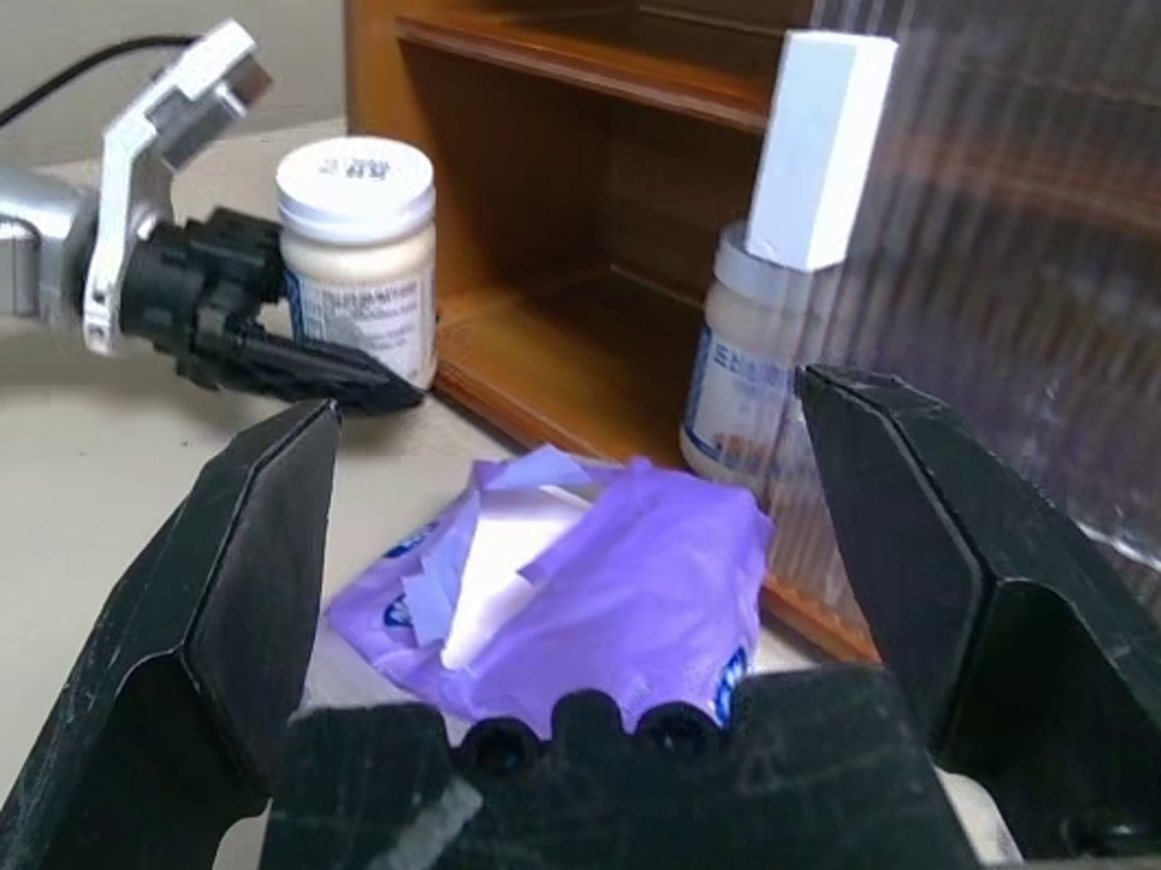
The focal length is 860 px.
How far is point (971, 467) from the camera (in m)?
0.078
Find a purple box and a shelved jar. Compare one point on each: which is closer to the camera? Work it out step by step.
Purple box: at (614, 581), depth ≈ 20.1 cm
Shelved jar: at (745, 375), depth ≈ 28.2 cm
Comparison: 20.1 < 28.2
Closer to the camera: purple box
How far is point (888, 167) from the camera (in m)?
0.220
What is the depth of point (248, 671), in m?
0.076
